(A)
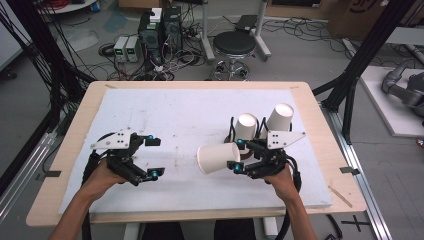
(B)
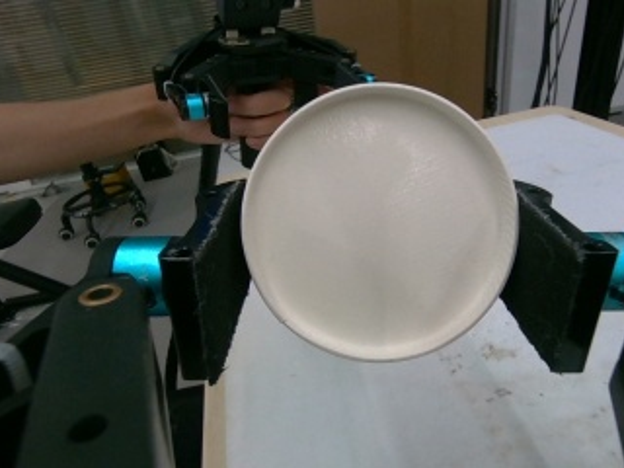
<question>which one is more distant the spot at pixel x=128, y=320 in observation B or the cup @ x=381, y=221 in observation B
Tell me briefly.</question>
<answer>The cup @ x=381, y=221 in observation B is further.</answer>
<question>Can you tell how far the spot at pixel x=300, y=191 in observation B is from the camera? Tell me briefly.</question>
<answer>It's about 3.7in away.</answer>
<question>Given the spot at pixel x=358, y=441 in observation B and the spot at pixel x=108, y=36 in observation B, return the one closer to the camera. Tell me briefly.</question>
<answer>The spot at pixel x=358, y=441 in observation B is closest.</answer>
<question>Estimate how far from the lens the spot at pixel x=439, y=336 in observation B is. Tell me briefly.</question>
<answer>3.5in.</answer>
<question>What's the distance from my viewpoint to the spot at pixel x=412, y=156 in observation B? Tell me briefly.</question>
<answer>Depth: 3.6in.</answer>
